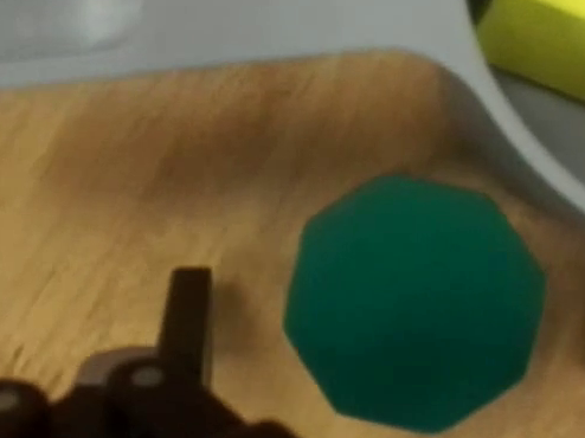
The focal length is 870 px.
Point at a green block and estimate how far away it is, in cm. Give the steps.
Location: (417, 285)
Endpoints: (292, 278), (537, 331)
Size in the image = √((537 - 292)² + (331 - 278)²) = 251 px
Real size ≈ 3.7 cm
Depth = focal length × real size / size in the image = 870 × 3.7 / 251 = 12.8 cm
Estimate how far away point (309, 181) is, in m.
0.170
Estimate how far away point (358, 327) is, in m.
0.128
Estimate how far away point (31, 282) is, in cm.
17.5
